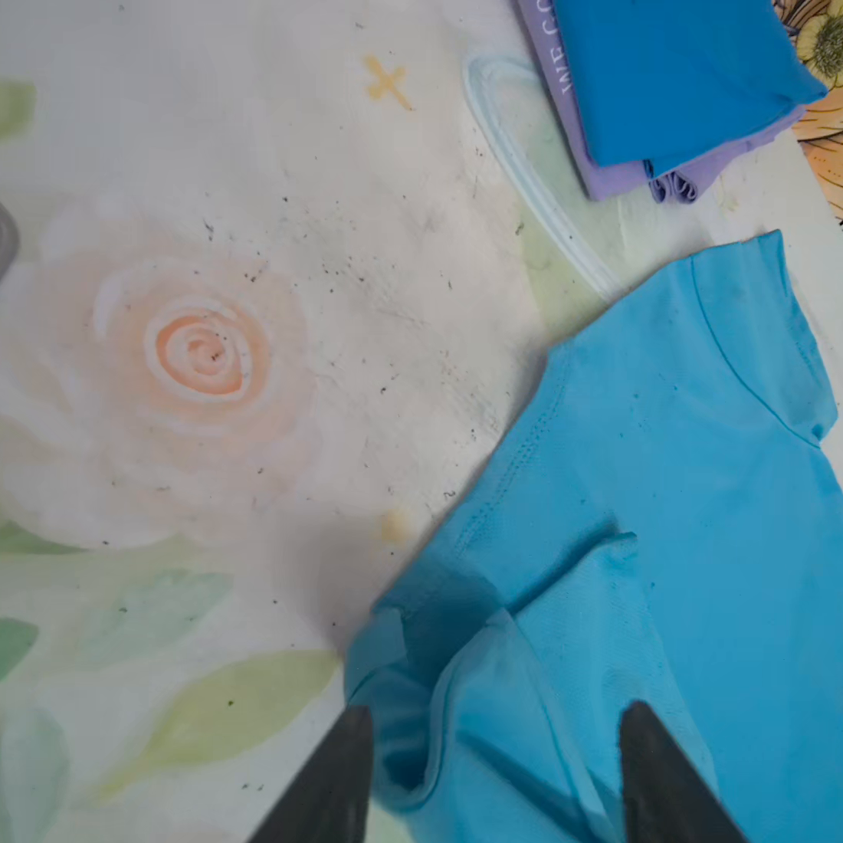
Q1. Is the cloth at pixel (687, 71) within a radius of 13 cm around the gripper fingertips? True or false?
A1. False

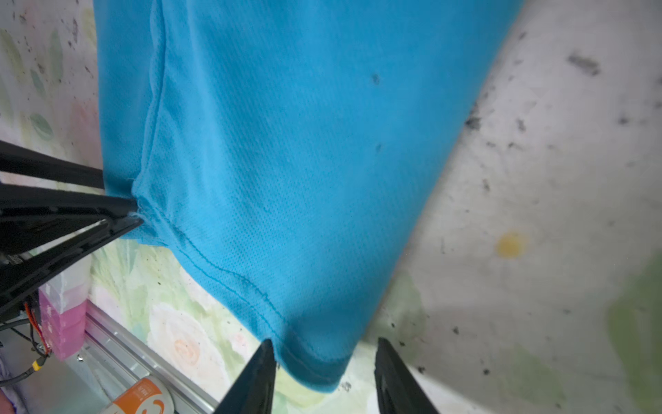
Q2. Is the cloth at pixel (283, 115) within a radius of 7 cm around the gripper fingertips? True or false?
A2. False

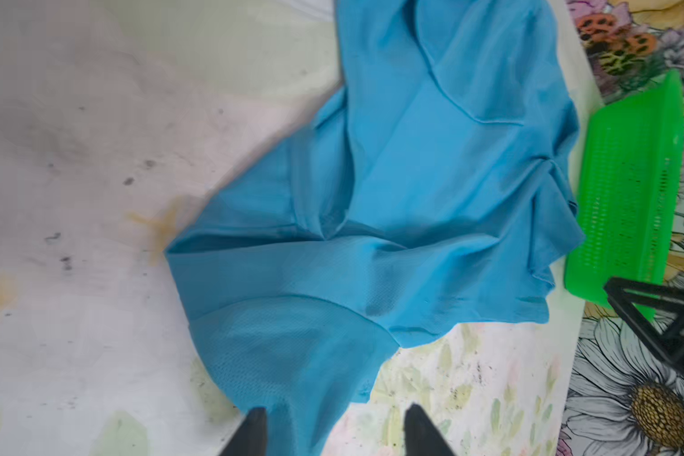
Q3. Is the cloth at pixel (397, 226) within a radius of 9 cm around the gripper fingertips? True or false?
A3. False

